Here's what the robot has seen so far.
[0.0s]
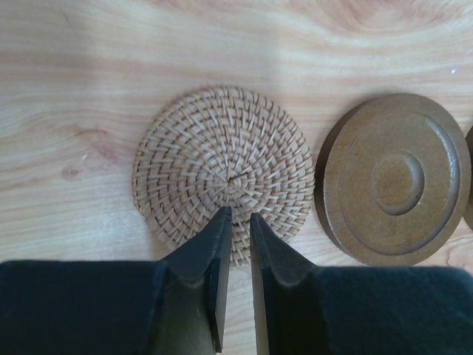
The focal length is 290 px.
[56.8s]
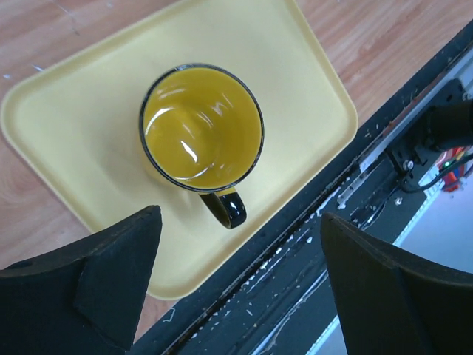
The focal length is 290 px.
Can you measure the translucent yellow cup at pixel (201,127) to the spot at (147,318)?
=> That's roughly 182 millimeters.
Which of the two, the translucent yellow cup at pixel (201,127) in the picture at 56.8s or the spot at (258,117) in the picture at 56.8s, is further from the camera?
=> My answer is the translucent yellow cup at pixel (201,127) in the picture at 56.8s.
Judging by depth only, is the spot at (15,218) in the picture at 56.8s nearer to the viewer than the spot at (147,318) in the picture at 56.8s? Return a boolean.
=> True
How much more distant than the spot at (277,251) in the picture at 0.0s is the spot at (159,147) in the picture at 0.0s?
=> 58 millimeters farther.
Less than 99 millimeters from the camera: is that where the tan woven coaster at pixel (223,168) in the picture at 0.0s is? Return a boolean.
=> False
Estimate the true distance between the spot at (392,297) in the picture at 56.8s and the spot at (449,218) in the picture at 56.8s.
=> Estimated: 463 millimeters.
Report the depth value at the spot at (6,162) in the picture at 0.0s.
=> The spot at (6,162) in the picture at 0.0s sits about 135 millimeters away.
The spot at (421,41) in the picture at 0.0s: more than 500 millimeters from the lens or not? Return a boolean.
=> False
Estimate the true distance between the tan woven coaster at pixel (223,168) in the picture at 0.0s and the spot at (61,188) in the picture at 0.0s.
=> Close to 81 millimeters.
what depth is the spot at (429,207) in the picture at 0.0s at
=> Maybe 186 millimeters.
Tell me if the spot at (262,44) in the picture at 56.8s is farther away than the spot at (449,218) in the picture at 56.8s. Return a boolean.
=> False
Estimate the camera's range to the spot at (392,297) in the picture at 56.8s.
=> Around 77 millimeters.
